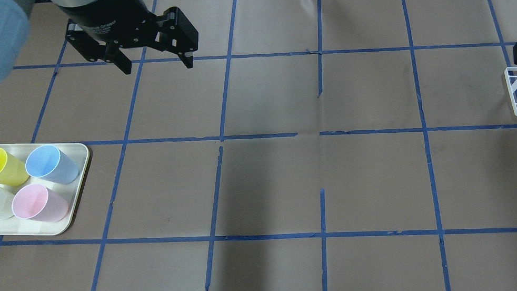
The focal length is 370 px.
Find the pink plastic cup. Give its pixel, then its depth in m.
(32, 201), 0.811 m
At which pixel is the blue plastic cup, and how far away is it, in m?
(46, 162), 0.849 m
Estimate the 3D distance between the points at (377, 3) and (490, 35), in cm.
31.4
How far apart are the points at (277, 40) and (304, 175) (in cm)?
39.4
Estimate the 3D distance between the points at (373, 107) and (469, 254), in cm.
38.9
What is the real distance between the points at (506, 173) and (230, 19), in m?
0.816
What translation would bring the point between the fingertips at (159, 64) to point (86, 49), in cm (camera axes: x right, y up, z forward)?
-6.6, 0.5, -6.7
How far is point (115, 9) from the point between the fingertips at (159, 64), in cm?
15.5
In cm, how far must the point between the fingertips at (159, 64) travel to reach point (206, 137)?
37.5
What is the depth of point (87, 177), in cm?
87.0
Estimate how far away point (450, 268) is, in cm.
74.6
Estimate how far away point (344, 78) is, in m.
0.946
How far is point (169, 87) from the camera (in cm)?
96.0
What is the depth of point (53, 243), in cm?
80.7
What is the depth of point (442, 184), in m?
0.819
